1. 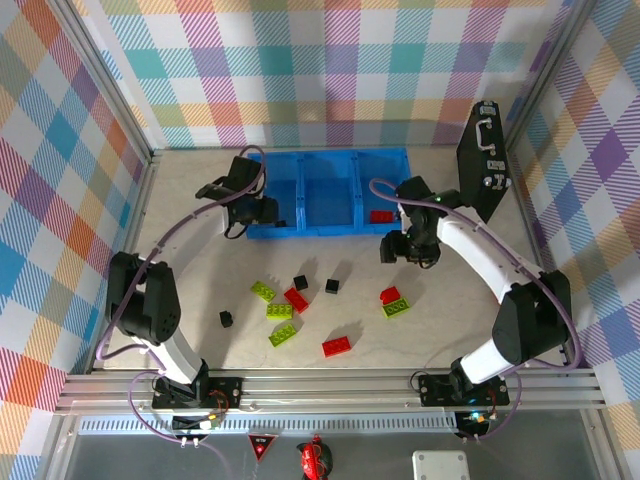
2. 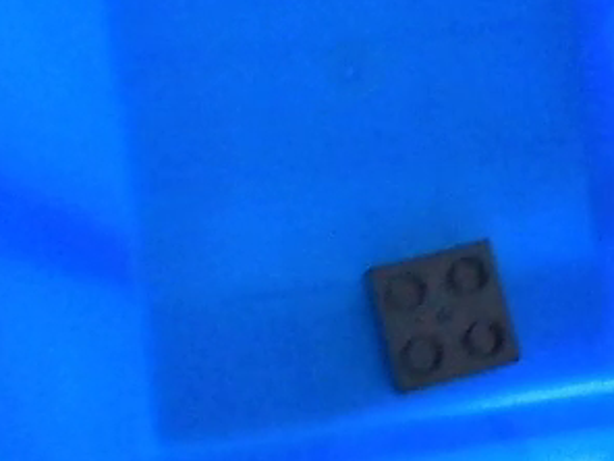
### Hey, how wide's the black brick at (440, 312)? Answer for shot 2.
roughly 3.3 centimetres

